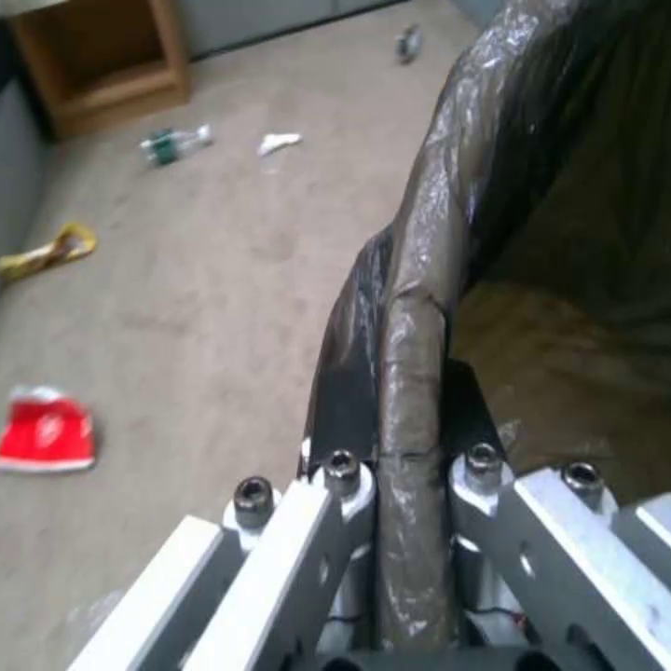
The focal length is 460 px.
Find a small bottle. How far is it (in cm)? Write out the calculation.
Location: (167, 145)
Opposite edges: (147, 155), (208, 125)
Size in pixels = √((208 - 147)² + (155 - 125)²) = 68 px
Actual size ≈ 17.0 cm
Distance from the camera = focal length × actual size / size in pixels = 460 × 17.0 / 68 = 115.0 cm
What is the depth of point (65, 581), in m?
0.581
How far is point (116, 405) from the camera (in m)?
0.750
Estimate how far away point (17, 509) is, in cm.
65.9
